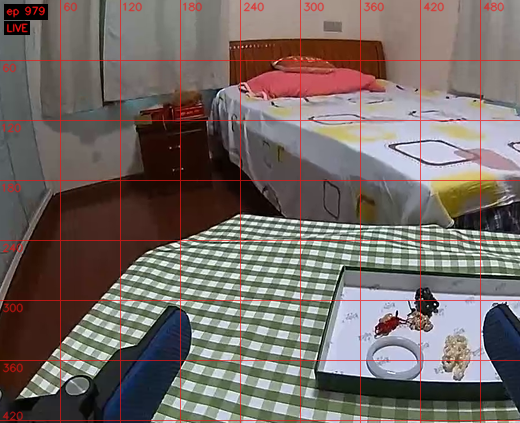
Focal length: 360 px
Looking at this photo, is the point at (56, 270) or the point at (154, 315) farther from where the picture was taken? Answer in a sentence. Comparing the point at (154, 315) and the point at (56, 270), the more distant object is the point at (56, 270).
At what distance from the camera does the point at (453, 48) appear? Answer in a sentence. The point at (453, 48) has a depth from the camera of 196 centimeters.
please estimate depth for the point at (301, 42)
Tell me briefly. The depth of the point at (301, 42) is 254 centimeters.
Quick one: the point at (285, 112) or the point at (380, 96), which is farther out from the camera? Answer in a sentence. In this photo, of the point at (380, 96) and the point at (285, 112), the more distant one is the point at (380, 96).
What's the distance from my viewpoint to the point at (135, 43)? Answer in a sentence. From the lens, the point at (135, 43) is about 210 centimeters away.
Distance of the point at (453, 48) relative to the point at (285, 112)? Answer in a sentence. distance from the point at (285, 112) to the point at (453, 48) is roughly 135 centimeters
